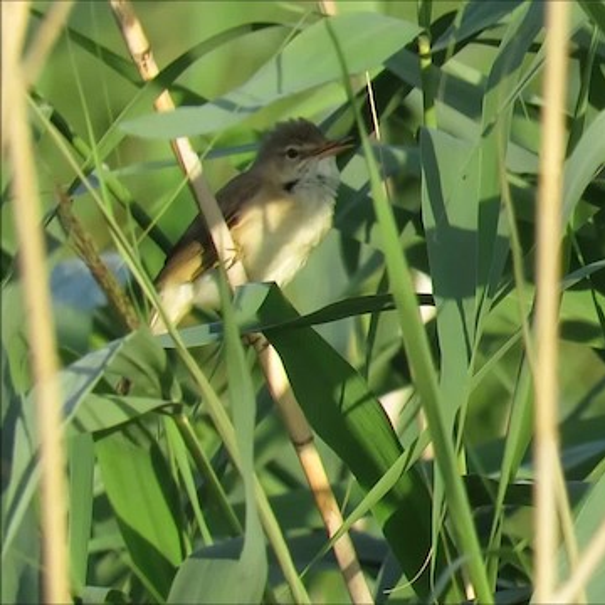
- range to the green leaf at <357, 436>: 93.3 cm.
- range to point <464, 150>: 90.2 cm.
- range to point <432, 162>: 91.1 cm.
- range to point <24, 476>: 83.0 cm.
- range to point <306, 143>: 125.9 cm.
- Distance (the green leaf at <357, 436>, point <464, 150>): 11.8 cm.
